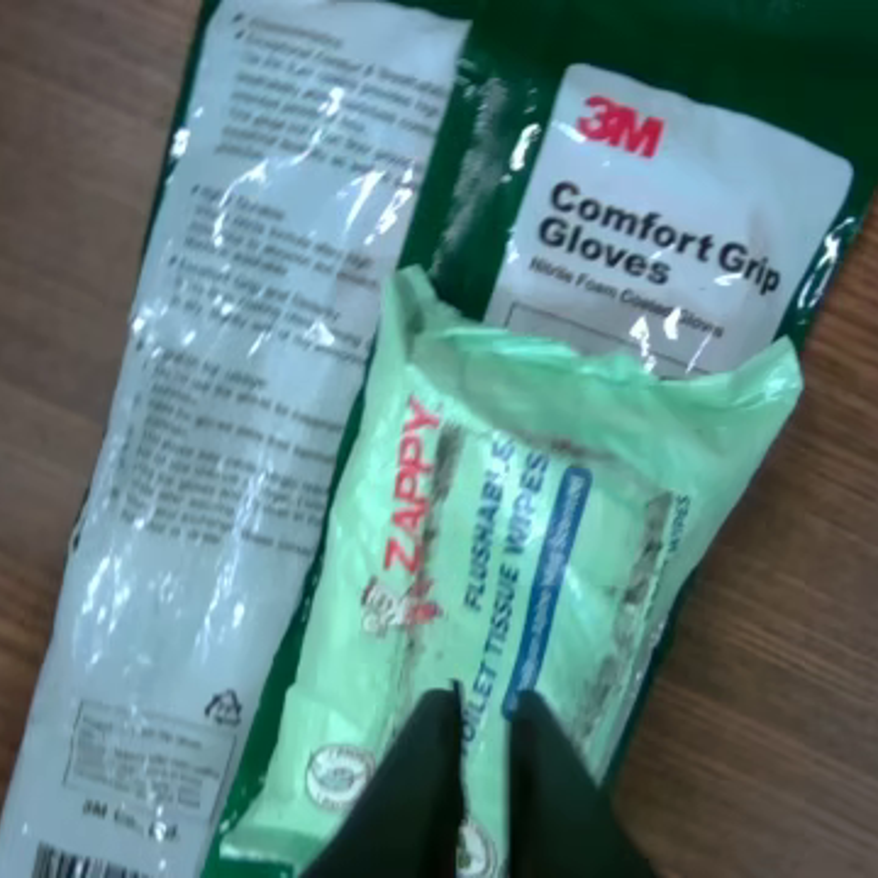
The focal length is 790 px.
<question>Would a leftward move of the gripper carry it away from the packet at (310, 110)?</question>
<answer>No</answer>
<question>Moving left or right — which one takes the gripper away from the pale green wipes pack?</question>
<answer>left</answer>
<question>The pale green wipes pack is the goal: which vertical direction on screen gets the packet there?</question>
<answer>down</answer>
